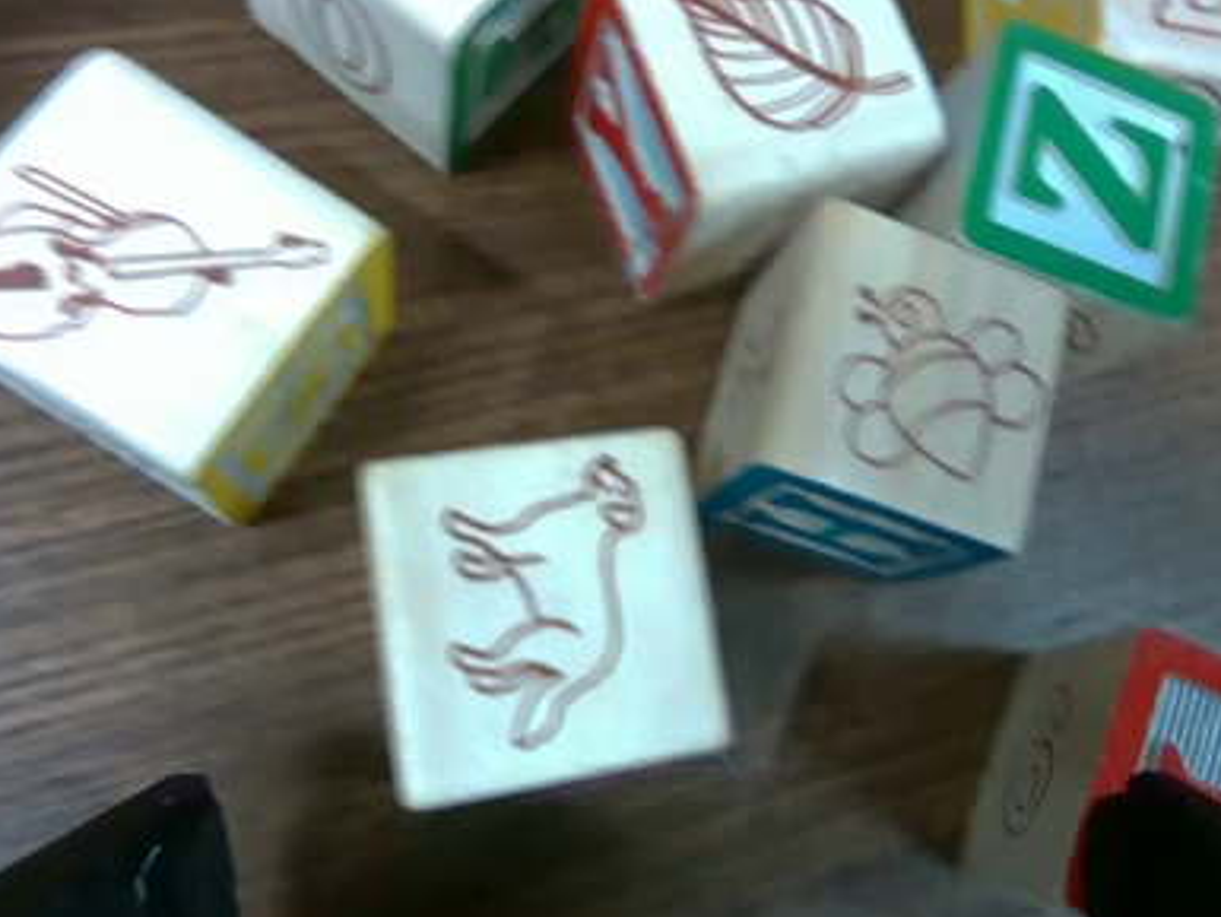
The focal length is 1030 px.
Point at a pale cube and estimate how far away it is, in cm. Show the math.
Pixel: (534, 537)
Endpoints: (524, 446), (566, 783)
Apparent size = sqrt((566 - 524)^2 + (783 - 446)^2) = 340 px
Real size: about 3.1 cm
Distance from the camera = focal length * real size / apparent size = 1030 * 3.1 / 340 = 9.4 cm
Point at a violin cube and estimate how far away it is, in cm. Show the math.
Pixel: (134, 268)
Endpoints: (58, 415), (243, 138)
Apparent size = sqrt((243 - 58)^2 + (415 - 138)^2) = 333 px
Real size: about 3.1 cm
Distance from the camera = focal length * real size / apparent size = 1030 * 3.1 / 333 = 9.6 cm
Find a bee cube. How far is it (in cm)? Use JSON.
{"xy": [873, 436], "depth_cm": 10.4}
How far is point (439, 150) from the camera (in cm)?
12.8
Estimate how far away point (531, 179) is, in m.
0.136
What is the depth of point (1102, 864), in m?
0.100
